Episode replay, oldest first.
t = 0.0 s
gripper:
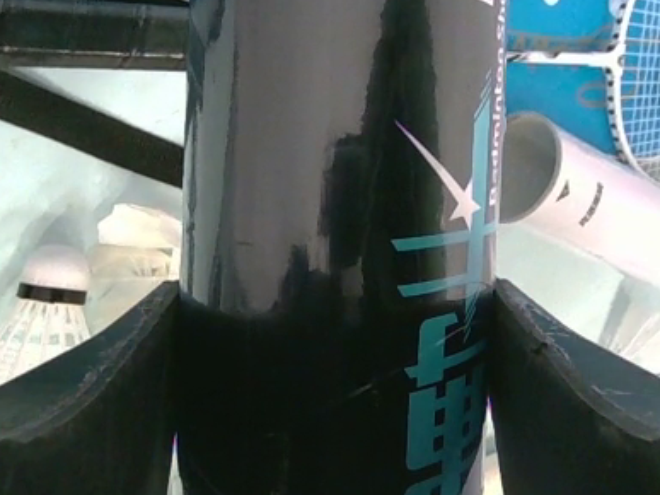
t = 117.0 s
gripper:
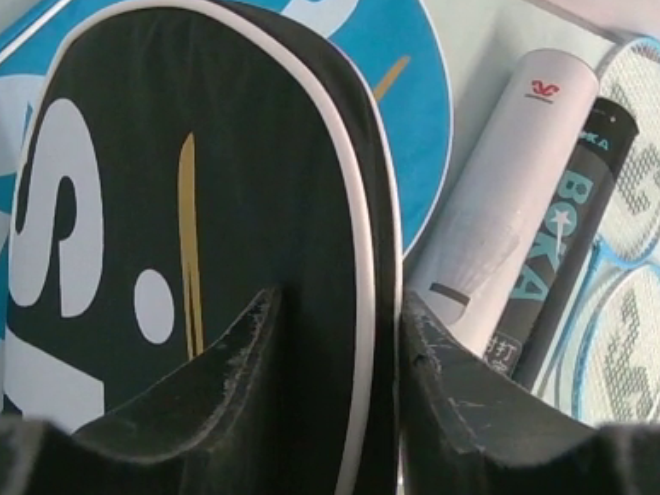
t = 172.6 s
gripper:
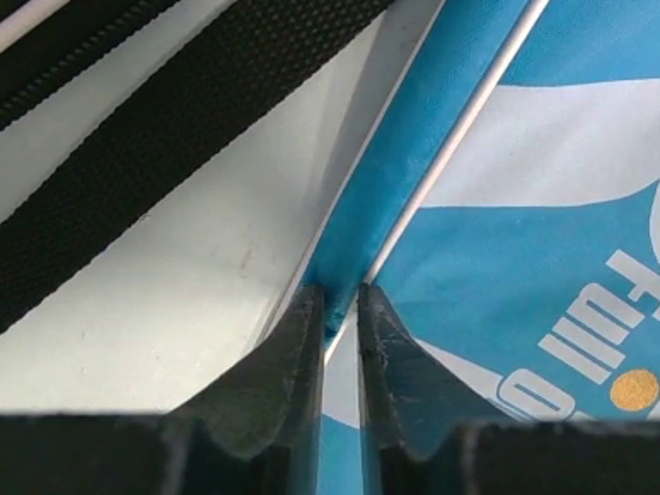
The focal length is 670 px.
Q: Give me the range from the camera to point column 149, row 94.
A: 12.2 centimetres
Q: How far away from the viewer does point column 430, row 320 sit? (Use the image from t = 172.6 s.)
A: 14.9 centimetres
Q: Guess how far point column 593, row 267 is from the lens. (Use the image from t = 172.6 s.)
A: 14.3 centimetres
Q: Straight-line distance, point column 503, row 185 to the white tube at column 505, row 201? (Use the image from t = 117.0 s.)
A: 1.1 centimetres
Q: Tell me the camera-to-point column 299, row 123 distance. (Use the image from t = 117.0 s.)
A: 13.3 centimetres
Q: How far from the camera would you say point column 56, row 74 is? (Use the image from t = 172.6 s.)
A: 11.1 centimetres
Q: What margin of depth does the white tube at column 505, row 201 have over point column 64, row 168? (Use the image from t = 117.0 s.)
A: 23.3 centimetres
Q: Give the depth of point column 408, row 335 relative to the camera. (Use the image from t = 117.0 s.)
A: 11.4 centimetres
